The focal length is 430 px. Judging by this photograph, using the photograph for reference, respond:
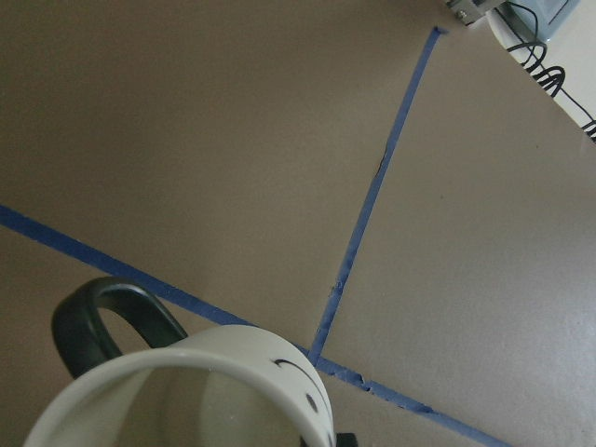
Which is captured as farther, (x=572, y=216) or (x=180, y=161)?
(x=572, y=216)

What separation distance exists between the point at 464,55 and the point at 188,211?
33.0 cm

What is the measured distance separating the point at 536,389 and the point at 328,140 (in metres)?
0.34

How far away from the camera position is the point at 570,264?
493mm

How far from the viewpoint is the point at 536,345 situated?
1.475 feet

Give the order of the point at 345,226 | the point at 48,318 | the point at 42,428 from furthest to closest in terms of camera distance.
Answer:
1. the point at 345,226
2. the point at 48,318
3. the point at 42,428

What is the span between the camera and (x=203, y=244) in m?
0.29

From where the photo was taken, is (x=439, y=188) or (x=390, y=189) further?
(x=439, y=188)

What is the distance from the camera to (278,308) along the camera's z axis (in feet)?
1.03

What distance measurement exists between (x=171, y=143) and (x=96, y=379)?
0.20 metres

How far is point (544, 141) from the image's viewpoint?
0.49 metres

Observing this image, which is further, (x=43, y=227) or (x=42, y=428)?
(x=43, y=227)

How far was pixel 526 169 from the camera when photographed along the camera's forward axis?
1.552 feet

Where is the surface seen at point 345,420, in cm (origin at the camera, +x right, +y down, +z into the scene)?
(3.7, 15.0, 33.2)

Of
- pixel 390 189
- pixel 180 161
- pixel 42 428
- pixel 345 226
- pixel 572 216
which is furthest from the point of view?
pixel 572 216

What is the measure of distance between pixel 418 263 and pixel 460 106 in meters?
0.17

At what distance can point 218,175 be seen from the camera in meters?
0.30

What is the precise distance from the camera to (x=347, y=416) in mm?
333

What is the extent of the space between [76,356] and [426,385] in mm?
317

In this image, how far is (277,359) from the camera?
16.2 centimetres

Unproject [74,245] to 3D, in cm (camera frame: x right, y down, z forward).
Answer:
(-13.2, 1.2, 25.4)

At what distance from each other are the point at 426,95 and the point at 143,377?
0.36 metres

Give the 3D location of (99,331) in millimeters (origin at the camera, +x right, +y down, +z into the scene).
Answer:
(-62, 33, 135)
